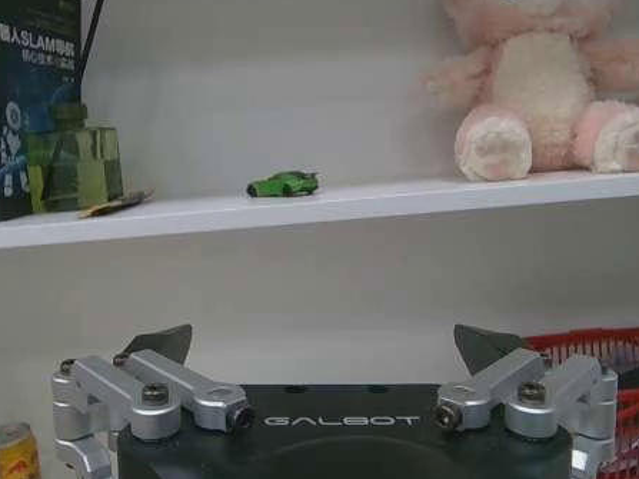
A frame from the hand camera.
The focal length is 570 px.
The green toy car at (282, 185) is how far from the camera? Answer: It's 56.2 cm away.
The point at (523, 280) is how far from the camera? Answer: It's 76.9 cm away.
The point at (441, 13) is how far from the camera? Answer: It's 70.3 cm away.
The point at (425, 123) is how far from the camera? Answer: It's 72.7 cm away.
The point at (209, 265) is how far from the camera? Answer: It's 74.9 cm away.
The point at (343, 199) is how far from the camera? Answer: It's 50.5 cm away.
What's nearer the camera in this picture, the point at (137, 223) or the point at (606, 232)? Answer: the point at (137, 223)
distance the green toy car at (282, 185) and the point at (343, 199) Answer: Somewhere around 8.4 cm.
